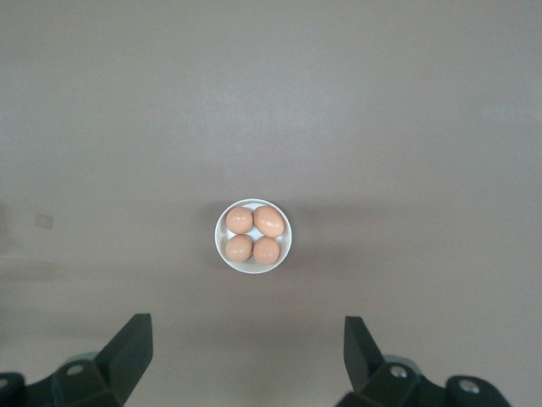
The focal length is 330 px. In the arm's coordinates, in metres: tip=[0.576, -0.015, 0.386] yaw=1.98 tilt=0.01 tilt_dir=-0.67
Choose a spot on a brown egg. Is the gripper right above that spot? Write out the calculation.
Brown egg: at (268, 220)
Where the gripper would land: (266, 215)
Gap right in the picture: about 0.003 m
Gap up in the picture: about -0.007 m
Picture right, in the arm's axes = (cos(yaw), sin(yaw)) = (cos(1.98), sin(1.98)) = (-0.398, 0.917)
Picture up, in the arm's axes = (-sin(yaw), cos(yaw)) = (-0.917, -0.398)
Move = gap right * picture right + gap up * picture up = 0.003 * (-0.398, 0.917) + (-0.007) * (-0.917, -0.398) = (0.005, 0.006) m
New position = tip + move = (0.576, -0.015) + (0.005, 0.006) = (0.581, -0.009) m
Distance to move = sqrt(0.005^2 + 0.006^2) = 0.008 m
Lined up (within 0.02 m)? 0.008 < 0.02, so yes
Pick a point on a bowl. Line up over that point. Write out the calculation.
Bowl: at (249, 266)
Where the gripper would land: (266, 215)
Gap right in the picture: about -0.028 m
Gap up in the picture: about -0.080 m
Picture right, in the arm's axes = (cos(yaw), sin(yaw)) = (cos(1.98), sin(1.98)) = (-0.398, 0.917)
Picture up, in the arm's axes = (-sin(yaw), cos(yaw)) = (-0.917, -0.398)
Move = gap right * picture right + gap up * picture up = -0.028 * (-0.398, 0.917) + (-0.080) * (-0.917, -0.398) = (0.085, 0.006) m
New position = tip + move = (0.576, -0.015) + (0.085, 0.006) = (0.661, -0.009) m
Distance to move = sqrt(0.085^2 + 0.006^2) = 0.085 m
Lined up to begin with (within 0.02 m)? 0.085 >= 0.02, so no
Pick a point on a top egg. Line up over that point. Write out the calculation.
Top egg: at (240, 216)
Where the gripper would land: (266, 215)
Gap right in the picture: about -0.040 m
Gap up in the picture: about 0.001 m
Picture right, in the arm's axes = (cos(yaw), sin(yaw)) = (cos(1.98), sin(1.98)) = (-0.398, 0.917)
Picture up, in the arm's axes = (-sin(yaw), cos(yaw)) = (-0.917, -0.398)
Move = gap right * picture right + gap up * picture up = -0.040 * (-0.398, 0.917) + 0.001 * (-0.917, -0.398) = (0.015, -0.037) m
New position = tip + move = (0.576, -0.015) + (0.015, -0.037) = (0.591, -0.052) m
Distance to move = sqrt(0.015^2 + (-0.037)^2) = 0.040 m
Lined up to begin with (within 0.02 m)? 0.040 >= 0.02, so no
